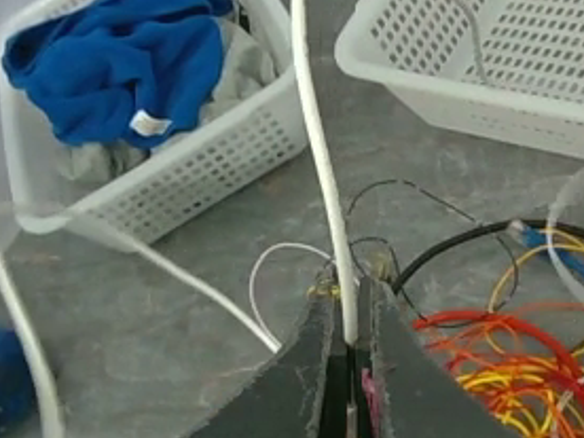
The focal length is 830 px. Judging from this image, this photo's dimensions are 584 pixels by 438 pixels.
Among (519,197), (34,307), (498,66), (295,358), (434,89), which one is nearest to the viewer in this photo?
(295,358)

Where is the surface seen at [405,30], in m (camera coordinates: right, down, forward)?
(0.091, -0.151, 0.655)

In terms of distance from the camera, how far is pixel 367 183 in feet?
2.205

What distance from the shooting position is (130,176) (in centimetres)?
63.4

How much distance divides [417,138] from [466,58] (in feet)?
0.279

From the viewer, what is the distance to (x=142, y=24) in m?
0.700

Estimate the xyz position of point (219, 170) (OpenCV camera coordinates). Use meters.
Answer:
(-0.058, -0.040, 0.683)

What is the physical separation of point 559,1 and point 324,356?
657mm

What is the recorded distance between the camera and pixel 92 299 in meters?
0.733

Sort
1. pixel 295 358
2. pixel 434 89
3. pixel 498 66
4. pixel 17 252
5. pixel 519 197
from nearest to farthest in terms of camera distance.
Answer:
pixel 295 358
pixel 434 89
pixel 519 197
pixel 498 66
pixel 17 252

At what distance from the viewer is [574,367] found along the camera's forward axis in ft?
1.623

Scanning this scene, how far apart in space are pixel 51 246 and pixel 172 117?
201 mm

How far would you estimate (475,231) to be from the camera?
58.3cm

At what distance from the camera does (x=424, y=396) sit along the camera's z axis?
0.092 meters

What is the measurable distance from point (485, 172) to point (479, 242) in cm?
6.4

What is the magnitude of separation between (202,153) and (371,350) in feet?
1.810

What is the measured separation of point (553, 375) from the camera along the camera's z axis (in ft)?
1.622

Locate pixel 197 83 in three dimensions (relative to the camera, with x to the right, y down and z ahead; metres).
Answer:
(-0.078, -0.114, 0.700)

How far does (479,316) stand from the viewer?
0.550 m

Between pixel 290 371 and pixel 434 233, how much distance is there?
1.716ft

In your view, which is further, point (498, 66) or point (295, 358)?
point (498, 66)

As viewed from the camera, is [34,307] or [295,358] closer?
[295,358]
